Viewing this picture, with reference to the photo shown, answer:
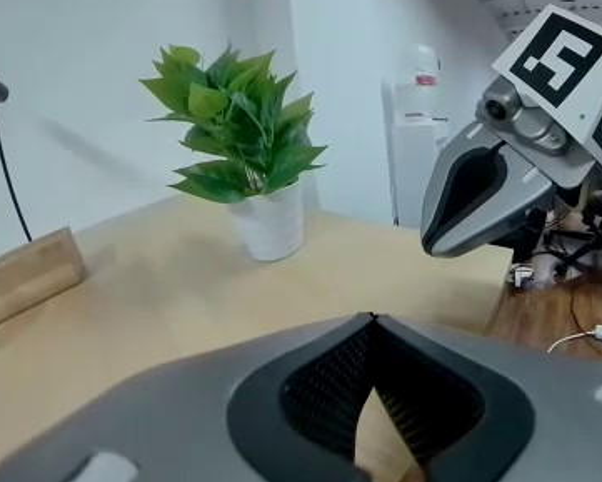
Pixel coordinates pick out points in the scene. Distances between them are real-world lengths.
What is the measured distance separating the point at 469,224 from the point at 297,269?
0.211 metres

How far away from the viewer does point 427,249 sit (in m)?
0.176

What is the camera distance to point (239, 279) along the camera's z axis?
1.059 feet

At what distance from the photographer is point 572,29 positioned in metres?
0.059

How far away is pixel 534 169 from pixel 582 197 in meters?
0.043

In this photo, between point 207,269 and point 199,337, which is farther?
point 207,269

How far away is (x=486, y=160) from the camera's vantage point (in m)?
0.146

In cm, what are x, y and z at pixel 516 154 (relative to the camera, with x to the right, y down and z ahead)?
(14.1, -5.5, 12.1)

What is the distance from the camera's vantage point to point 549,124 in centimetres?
9.2

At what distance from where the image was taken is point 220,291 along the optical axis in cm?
30.9

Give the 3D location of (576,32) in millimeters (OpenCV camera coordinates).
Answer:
(154, -120, 58)

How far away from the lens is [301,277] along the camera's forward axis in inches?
11.79

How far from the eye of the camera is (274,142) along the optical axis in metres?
0.292

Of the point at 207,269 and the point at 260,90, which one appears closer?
the point at 260,90

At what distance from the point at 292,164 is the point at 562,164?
9.62 inches

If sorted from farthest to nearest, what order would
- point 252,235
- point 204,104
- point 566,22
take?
point 252,235, point 204,104, point 566,22

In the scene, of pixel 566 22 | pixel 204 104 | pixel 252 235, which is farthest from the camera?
pixel 252 235

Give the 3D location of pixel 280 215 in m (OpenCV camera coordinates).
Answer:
(-0.025, -0.030, 0.311)

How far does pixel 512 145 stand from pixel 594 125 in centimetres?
5.8

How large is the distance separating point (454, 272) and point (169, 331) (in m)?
0.303

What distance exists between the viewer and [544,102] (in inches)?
3.35

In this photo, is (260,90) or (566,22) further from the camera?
(260,90)

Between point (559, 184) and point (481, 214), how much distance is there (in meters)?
0.054
